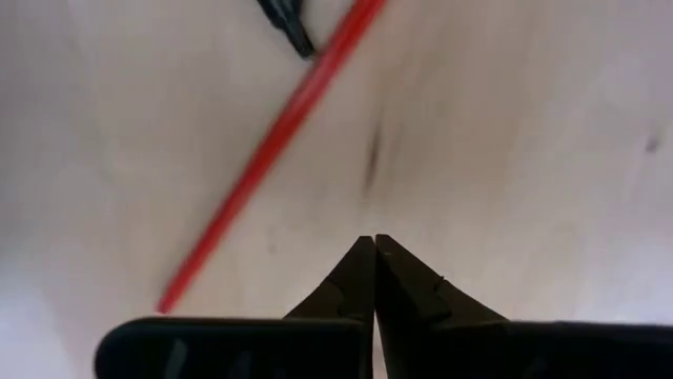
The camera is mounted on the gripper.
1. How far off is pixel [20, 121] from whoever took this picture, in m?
around 0.121 metres
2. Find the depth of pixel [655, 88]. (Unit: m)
around 0.098 metres
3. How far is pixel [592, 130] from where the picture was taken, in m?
around 0.104 metres
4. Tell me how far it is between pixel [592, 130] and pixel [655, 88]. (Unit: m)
around 0.018 metres
